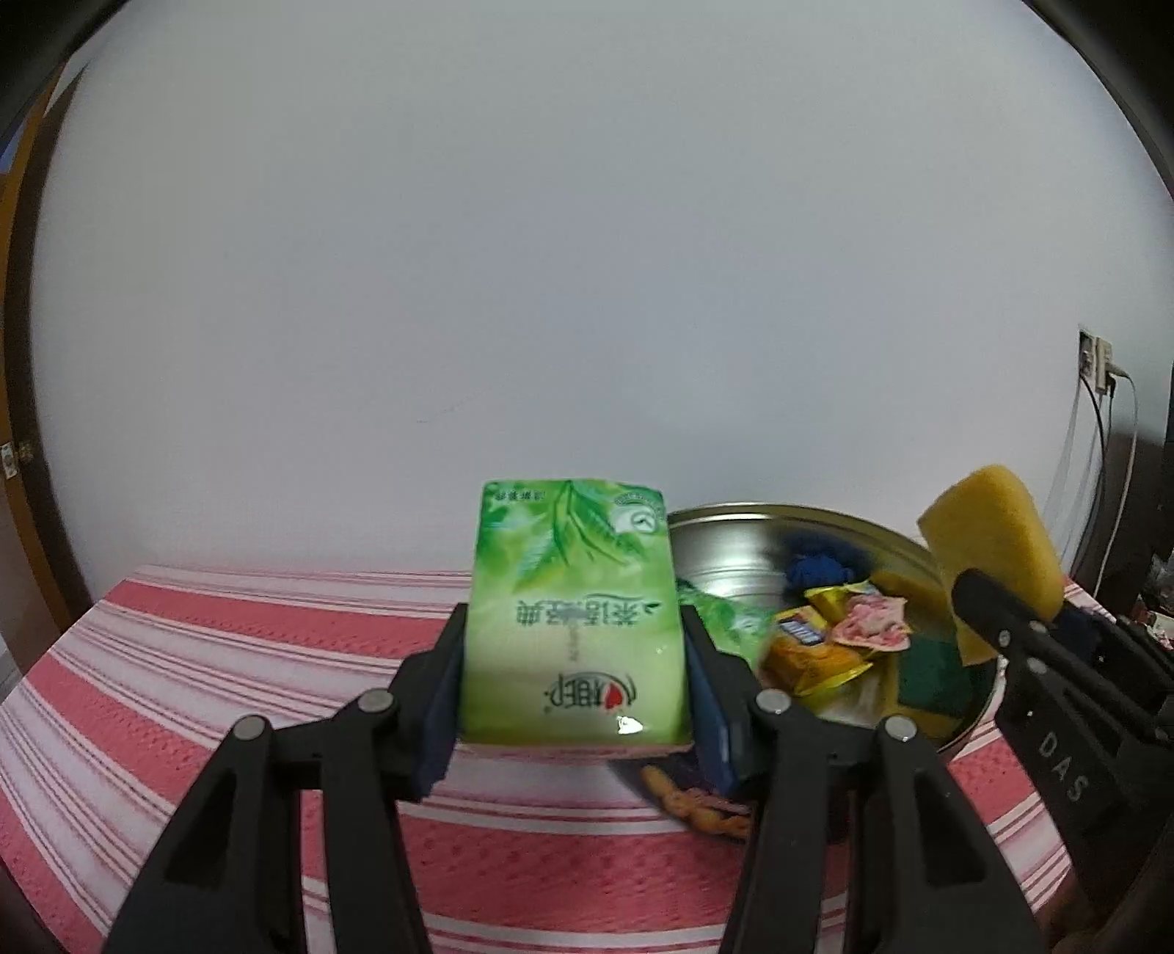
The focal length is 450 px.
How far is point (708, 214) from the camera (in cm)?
28.7
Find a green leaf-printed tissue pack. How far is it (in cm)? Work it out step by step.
Location: (574, 613)
Opposite edges: (469, 611), (679, 618)
Size in pixels = sqrt((679 - 469)^2 + (618 - 611)^2) = 210 px
True size: about 4.9 cm
Depth = focal length * true size / size in pixels = 450 * 4.9 / 210 = 10.5 cm
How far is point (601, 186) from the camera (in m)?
0.281
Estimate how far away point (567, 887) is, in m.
0.136
